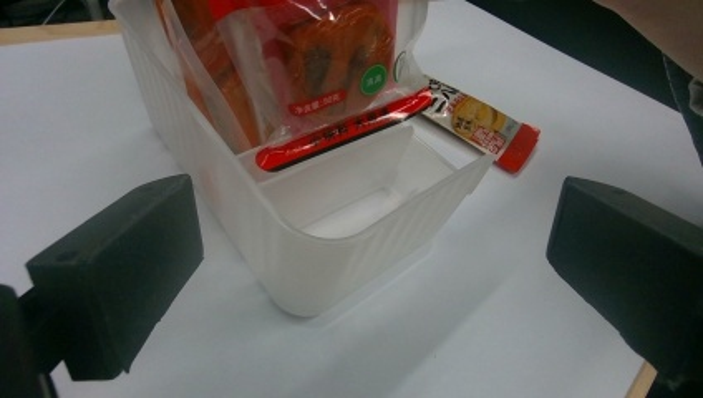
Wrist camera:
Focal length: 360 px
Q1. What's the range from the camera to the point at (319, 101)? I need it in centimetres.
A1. Depth: 19.0 centimetres.

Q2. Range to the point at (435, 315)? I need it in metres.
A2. Depth: 0.224 metres.

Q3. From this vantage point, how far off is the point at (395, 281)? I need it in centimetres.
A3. I'd say 23.6 centimetres.

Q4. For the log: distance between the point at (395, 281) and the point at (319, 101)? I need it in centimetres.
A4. ~12.3 centimetres

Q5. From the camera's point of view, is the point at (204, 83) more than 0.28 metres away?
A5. no

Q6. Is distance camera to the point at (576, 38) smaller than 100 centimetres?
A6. yes

